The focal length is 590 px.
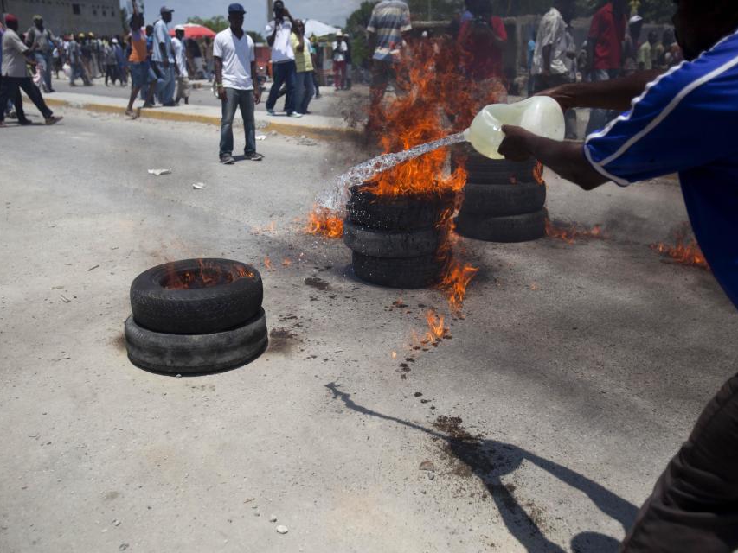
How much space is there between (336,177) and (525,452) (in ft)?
20.0

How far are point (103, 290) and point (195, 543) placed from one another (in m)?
3.08

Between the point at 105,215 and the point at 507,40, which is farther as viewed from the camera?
the point at 507,40

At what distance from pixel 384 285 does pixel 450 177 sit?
4.03 ft

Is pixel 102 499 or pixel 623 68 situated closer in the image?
pixel 102 499

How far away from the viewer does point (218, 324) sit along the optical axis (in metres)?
3.64

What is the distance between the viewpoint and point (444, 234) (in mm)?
4973

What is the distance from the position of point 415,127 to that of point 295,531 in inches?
153

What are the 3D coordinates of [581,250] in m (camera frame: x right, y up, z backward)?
(2.15, 0.27, -5.97)

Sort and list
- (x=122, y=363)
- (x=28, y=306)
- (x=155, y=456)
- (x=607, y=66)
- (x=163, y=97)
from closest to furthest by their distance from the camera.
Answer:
(x=155, y=456) → (x=122, y=363) → (x=28, y=306) → (x=607, y=66) → (x=163, y=97)

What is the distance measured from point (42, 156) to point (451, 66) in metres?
7.22

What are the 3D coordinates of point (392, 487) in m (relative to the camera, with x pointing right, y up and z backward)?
(0.11, -0.95, -2.66)

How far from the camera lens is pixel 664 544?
1621 mm

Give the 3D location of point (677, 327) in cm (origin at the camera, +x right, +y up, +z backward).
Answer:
(227, -38, -436)

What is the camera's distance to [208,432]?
10.0ft

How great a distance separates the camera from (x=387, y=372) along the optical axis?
12.0 ft

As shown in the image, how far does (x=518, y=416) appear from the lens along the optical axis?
3202mm

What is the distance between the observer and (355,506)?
2551mm

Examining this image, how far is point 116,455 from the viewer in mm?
2870

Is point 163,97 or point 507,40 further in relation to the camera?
point 163,97

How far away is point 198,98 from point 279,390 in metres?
18.9

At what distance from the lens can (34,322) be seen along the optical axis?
170 inches

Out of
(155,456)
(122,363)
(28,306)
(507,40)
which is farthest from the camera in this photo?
(507,40)
